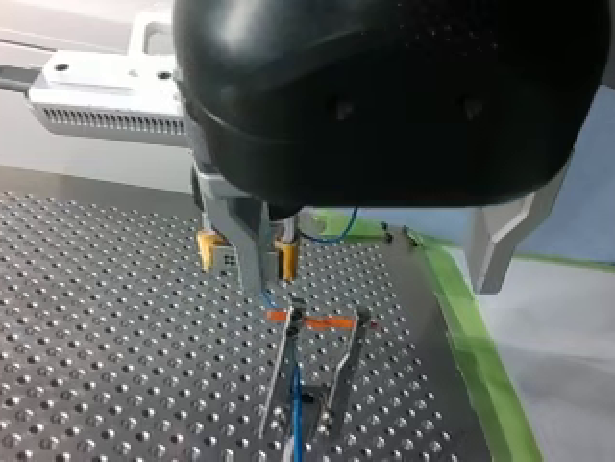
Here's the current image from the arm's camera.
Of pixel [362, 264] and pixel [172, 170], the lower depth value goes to pixel [362, 264].
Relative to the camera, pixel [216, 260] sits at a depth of 383 millimetres.
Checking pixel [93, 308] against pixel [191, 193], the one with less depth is pixel [93, 308].
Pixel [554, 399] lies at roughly 469 millimetres from the camera.
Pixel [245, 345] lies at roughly 453 millimetres from the camera.
